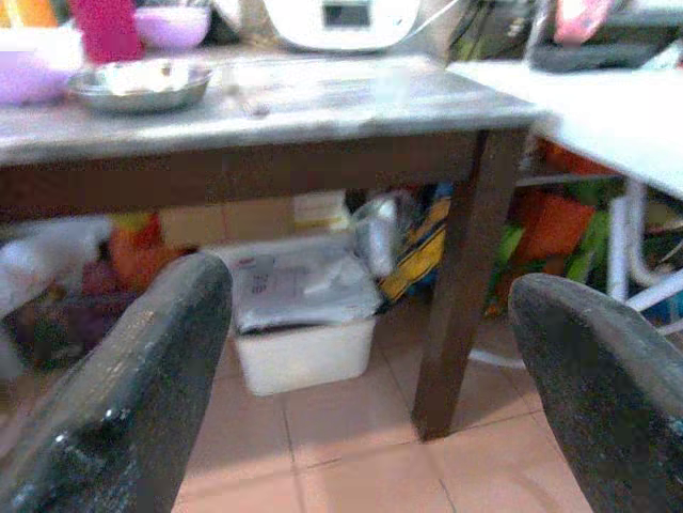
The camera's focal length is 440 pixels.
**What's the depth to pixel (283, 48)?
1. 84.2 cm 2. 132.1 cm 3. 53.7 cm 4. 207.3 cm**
1. 84.2 cm

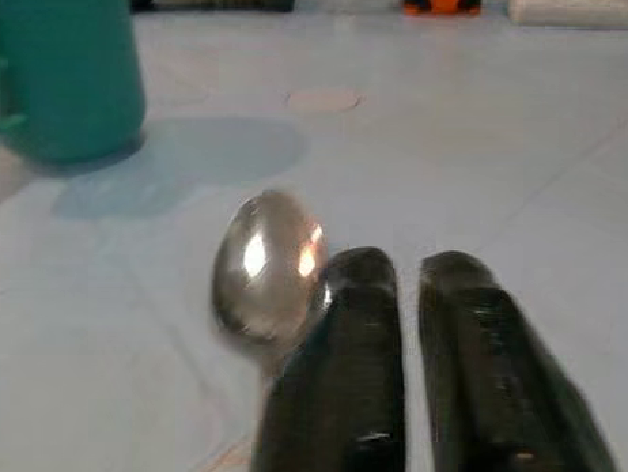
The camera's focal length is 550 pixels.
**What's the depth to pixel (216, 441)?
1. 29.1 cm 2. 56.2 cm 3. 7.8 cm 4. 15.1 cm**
4. 15.1 cm

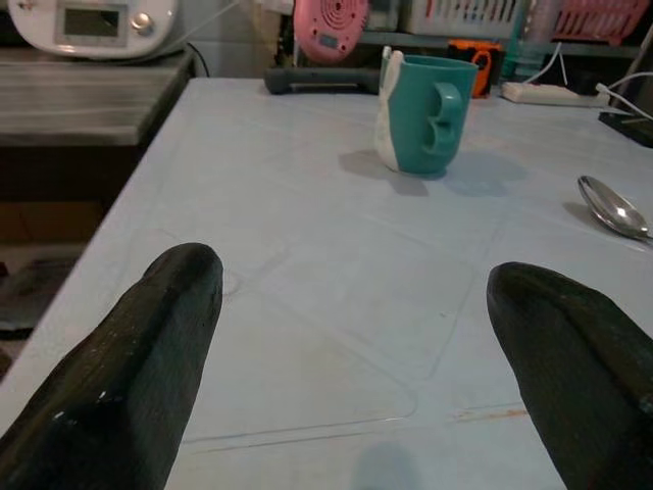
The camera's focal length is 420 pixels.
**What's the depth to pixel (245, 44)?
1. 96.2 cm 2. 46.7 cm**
1. 96.2 cm

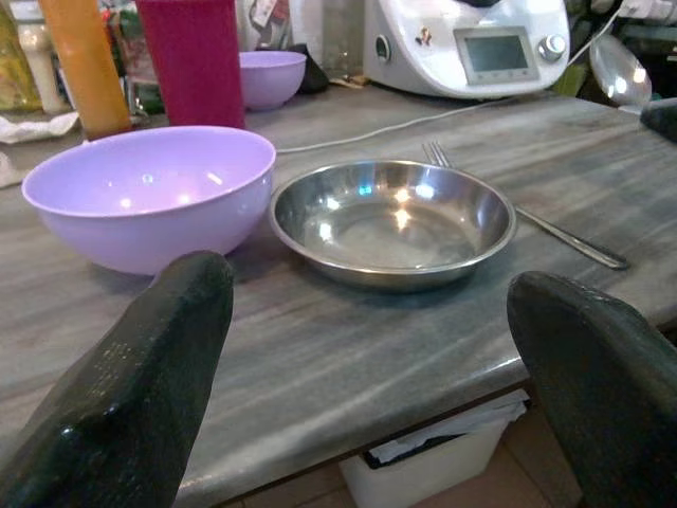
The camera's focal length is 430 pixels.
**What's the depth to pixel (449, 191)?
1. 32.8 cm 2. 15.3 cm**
1. 32.8 cm

